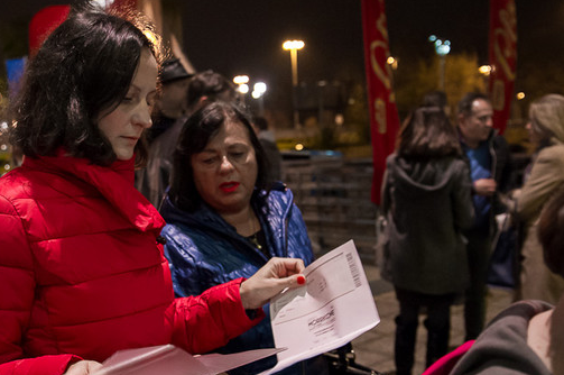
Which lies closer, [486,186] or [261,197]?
[261,197]

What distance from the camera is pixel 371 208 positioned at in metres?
9.65

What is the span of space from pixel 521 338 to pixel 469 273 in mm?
4116

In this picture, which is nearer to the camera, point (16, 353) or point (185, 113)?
point (16, 353)

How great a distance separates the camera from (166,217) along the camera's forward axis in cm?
221

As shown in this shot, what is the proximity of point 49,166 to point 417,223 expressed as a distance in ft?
11.0

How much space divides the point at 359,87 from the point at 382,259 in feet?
132

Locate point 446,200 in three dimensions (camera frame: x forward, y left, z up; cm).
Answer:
(438, -112, -9)

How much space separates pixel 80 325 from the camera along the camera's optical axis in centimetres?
135

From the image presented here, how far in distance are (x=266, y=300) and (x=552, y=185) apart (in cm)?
326

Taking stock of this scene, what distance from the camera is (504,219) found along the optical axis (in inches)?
212

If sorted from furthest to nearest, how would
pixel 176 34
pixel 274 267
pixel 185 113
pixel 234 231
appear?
1. pixel 176 34
2. pixel 185 113
3. pixel 234 231
4. pixel 274 267

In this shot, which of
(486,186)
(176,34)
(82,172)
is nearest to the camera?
(82,172)

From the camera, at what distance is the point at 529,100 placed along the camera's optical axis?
40559 millimetres

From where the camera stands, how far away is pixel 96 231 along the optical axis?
4.62 feet

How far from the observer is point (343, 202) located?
32.5ft

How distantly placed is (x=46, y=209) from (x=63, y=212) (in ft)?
0.13

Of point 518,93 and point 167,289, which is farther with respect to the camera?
point 518,93

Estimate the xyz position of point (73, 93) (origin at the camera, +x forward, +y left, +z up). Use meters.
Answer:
(1.40, 0.51, 0.23)

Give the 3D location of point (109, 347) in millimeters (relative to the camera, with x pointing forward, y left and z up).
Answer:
(1377, 417, -387)

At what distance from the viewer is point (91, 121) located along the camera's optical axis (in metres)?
1.43

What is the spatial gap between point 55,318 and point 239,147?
108cm

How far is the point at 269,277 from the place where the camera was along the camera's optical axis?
1.77m
